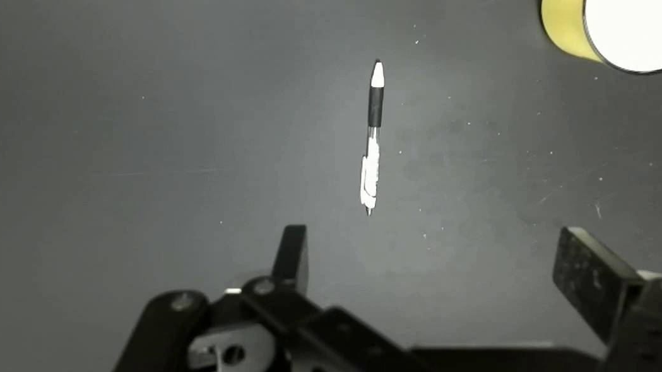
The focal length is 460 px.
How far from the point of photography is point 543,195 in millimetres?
430

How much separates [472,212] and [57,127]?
1.263ft

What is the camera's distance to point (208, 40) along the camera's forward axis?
1.274 ft

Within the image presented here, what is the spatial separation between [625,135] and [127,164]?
1.483 ft

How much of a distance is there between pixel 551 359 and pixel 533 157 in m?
0.36

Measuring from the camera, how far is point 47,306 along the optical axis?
48.7 cm

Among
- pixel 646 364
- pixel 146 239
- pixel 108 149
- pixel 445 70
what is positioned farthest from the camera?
pixel 146 239

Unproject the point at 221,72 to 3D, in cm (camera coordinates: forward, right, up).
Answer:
(39.7, -9.2, 9.6)

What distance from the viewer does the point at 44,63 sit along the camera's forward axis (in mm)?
399

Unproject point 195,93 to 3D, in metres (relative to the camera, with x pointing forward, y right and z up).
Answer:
(0.404, -0.116, 0.080)

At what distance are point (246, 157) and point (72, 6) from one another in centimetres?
18.3

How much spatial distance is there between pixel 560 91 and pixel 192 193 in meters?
0.34

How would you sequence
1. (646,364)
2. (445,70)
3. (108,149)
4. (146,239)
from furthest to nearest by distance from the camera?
(146,239)
(108,149)
(445,70)
(646,364)

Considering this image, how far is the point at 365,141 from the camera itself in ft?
1.36

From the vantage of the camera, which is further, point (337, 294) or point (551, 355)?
point (337, 294)

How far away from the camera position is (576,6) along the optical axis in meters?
0.30

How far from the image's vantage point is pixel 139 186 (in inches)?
17.18

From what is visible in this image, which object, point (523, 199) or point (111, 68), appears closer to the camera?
point (111, 68)

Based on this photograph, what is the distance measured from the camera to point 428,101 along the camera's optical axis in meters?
0.40

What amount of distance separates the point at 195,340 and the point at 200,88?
33.5 centimetres

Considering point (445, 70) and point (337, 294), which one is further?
point (337, 294)

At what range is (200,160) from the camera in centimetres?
42.5

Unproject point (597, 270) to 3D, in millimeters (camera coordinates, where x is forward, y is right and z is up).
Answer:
(131, 77, -24)
